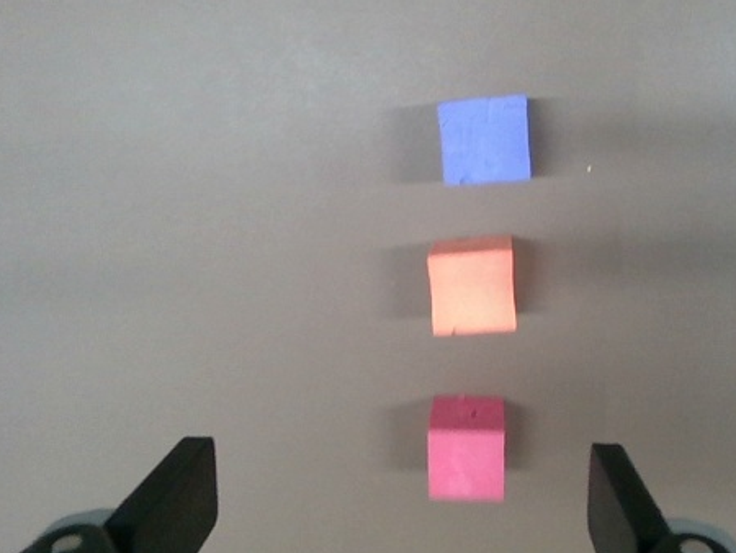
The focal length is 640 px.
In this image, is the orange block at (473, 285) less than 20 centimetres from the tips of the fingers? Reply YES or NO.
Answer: NO
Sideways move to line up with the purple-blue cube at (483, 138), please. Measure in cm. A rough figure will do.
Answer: 4 centimetres right
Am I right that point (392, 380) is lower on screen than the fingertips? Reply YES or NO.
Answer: NO
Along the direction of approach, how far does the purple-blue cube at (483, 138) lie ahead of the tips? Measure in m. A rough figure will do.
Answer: 0.29 metres
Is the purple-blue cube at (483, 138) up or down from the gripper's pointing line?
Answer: up
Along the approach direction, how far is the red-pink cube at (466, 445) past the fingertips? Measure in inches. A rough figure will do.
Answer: 13 inches
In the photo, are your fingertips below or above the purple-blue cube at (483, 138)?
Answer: below
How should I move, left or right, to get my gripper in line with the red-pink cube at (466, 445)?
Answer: right
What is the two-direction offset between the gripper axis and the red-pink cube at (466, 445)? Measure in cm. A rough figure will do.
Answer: 3 centimetres right, 13 centimetres down
